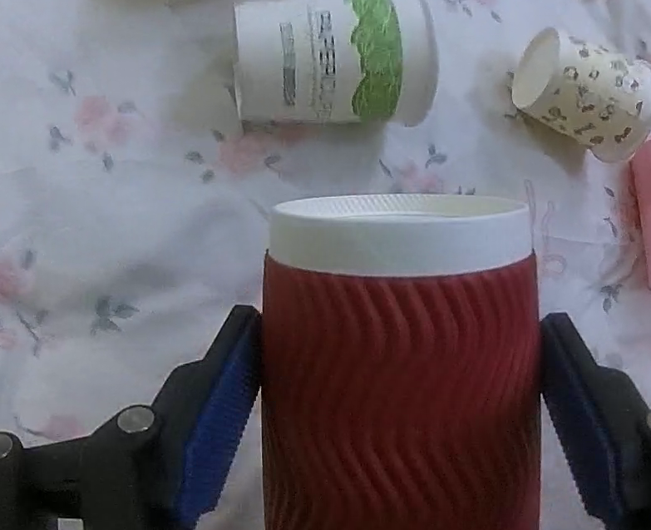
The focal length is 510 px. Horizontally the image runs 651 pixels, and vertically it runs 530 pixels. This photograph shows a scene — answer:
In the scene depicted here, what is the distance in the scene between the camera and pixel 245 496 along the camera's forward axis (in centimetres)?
21.0

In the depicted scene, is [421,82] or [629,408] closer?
[629,408]

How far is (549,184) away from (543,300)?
7.1 centimetres

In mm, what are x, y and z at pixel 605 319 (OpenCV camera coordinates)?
(172, 39, 285)

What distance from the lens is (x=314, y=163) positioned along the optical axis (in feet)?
0.803

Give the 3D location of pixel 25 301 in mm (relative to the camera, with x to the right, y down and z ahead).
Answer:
(-133, 21, 199)

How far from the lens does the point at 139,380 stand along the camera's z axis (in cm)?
20.6

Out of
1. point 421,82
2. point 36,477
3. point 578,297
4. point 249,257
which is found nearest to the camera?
point 36,477

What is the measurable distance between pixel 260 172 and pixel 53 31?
12.9cm

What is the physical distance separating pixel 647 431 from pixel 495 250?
1.72 inches

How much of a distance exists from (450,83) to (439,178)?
0.060 m

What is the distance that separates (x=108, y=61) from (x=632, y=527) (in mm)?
259

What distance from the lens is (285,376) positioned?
102 millimetres

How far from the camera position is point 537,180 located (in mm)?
281

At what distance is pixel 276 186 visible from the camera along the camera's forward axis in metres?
0.237

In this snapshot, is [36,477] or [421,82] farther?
[421,82]

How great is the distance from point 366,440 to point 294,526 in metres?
0.031

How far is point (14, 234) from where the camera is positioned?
0.197 metres

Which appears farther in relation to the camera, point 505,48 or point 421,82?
point 505,48

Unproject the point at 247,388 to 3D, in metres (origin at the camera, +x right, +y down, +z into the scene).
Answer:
(-0.017, 0.027, 0.109)

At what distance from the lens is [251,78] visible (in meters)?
0.195

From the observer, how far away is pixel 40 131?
20.4 cm

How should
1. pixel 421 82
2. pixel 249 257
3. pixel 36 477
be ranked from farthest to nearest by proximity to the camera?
1. pixel 249 257
2. pixel 421 82
3. pixel 36 477
